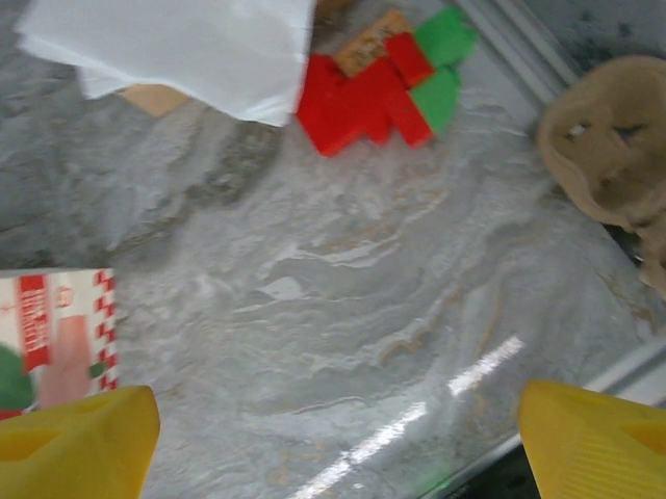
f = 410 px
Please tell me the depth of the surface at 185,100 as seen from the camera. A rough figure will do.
34 centimetres
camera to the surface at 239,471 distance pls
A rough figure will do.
35 centimetres
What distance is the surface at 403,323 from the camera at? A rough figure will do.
33 centimetres
